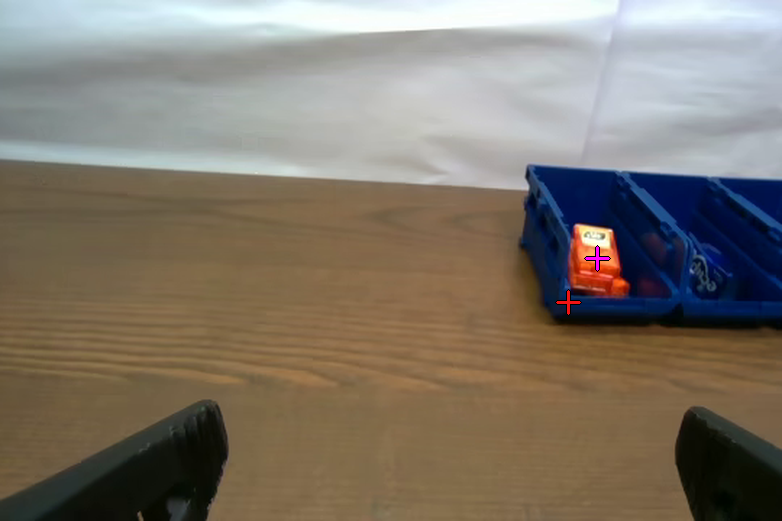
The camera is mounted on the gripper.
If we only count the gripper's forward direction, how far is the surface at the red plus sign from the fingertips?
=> 9.9 inches
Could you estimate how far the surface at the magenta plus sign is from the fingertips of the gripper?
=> 13.3 inches
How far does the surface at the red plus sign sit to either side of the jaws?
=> 3.3 inches to the right
